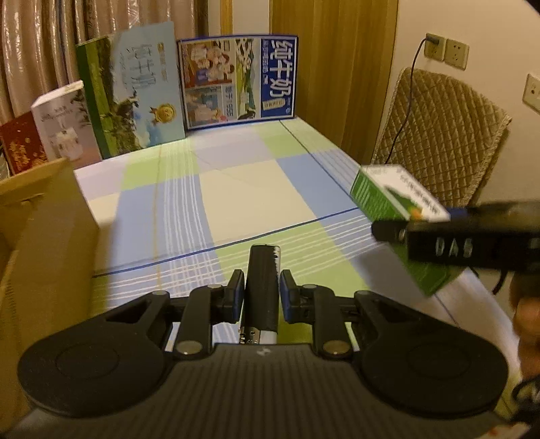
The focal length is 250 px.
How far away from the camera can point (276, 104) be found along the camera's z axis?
59.3cm

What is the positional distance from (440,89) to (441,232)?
0.76 metres

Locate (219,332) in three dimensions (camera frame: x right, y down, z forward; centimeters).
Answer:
(-4.3, 11.8, 22.7)

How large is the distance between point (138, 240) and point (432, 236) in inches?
12.98

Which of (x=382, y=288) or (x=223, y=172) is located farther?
(x=223, y=172)

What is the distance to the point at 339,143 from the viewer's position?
2.948 ft

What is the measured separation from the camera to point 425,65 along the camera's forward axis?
0.61m

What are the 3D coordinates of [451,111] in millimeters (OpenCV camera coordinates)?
(564, -306, 552)

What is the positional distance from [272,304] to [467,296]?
298 mm

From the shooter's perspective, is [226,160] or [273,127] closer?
[226,160]

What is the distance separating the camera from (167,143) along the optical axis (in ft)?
1.73

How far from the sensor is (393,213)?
0.17 metres

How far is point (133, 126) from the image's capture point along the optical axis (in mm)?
469

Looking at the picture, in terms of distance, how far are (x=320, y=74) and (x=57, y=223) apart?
30.07 inches

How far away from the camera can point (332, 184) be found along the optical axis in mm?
415

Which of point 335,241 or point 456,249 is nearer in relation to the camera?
point 456,249

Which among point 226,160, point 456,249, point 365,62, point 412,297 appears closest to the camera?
point 456,249

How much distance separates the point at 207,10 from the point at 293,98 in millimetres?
953

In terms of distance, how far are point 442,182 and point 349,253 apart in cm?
58.1

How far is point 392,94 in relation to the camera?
2.611ft

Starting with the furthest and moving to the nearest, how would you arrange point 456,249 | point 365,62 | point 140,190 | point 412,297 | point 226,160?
point 365,62, point 226,160, point 140,190, point 412,297, point 456,249

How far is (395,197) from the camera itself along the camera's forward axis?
17.4 cm

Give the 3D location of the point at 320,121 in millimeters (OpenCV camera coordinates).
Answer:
(192, -312, 797)
